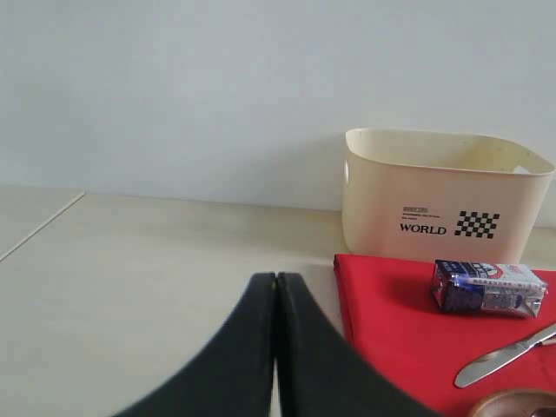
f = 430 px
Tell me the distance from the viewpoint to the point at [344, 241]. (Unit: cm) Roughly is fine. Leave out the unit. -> 59
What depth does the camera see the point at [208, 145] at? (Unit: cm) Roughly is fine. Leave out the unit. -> 65
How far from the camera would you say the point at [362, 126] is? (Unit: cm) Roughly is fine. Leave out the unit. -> 62
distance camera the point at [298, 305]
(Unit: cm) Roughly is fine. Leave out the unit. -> 10
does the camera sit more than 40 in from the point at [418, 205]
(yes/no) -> No
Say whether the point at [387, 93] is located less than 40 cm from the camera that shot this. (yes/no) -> No
